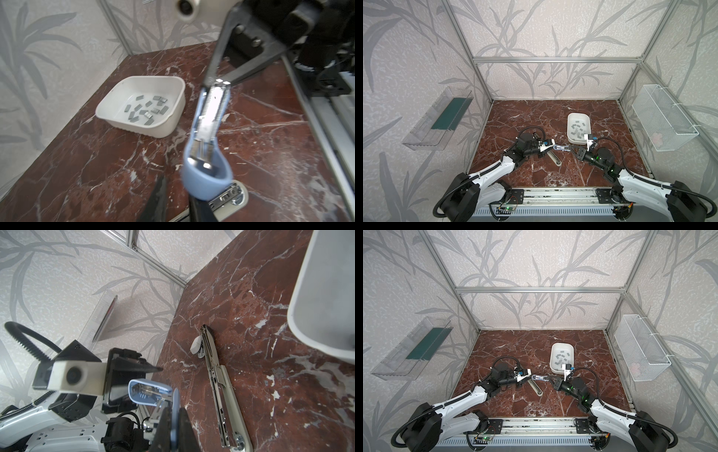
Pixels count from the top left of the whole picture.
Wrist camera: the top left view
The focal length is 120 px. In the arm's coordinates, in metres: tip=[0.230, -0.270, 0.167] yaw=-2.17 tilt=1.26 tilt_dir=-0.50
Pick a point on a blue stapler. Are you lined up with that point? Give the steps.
Blue stapler: pixel (211, 115)
Spot straight below the gripper: (203, 213)
Error right in the picture ≈ 0.037 m
Error up in the picture ≈ 0.046 m
Picture right, in the arm's axes = (cos(yaw), sin(yaw)) = (cos(-2.17), sin(-2.17)) = (-0.564, -0.826)
Picture up, in the arm's axes = (-sin(yaw), cos(yaw)) = (0.826, -0.564)
Move = error right · picture right + error up · picture up = 0.037 · (-0.564, -0.826) + 0.046 · (0.826, -0.564) = (0.017, -0.057) m
Goal = tip + move = (0.230, -0.270) + (0.017, -0.057) = (0.247, -0.327) m
Length of the move = √(0.017² + (-0.057)²) = 0.059 m
Lined up (within 0.02 m)? 0.059 ≥ 0.02, so no
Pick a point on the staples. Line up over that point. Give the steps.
Staples: pixel (149, 103)
Spot straight below the gripper: (203, 213)
Error right in the picture ≈ -0.129 m
Error up in the picture ≈ 0.265 m
Picture right, in the arm's axes = (cos(yaw), sin(yaw)) = (cos(-2.17), sin(-2.17)) = (-0.564, -0.826)
Picture up, in the arm's axes = (-sin(yaw), cos(yaw)) = (0.826, -0.564)
Move = error right · picture right + error up · picture up = -0.129 · (-0.564, -0.826) + 0.265 · (0.826, -0.564) = (0.292, -0.043) m
Goal = tip + move = (0.230, -0.270) + (0.292, -0.043) = (0.522, -0.313) m
Length of the move = √(0.292² + (-0.043)²) = 0.295 m
Lined up to begin with (within 0.02 m)? 0.295 ≥ 0.02, so no
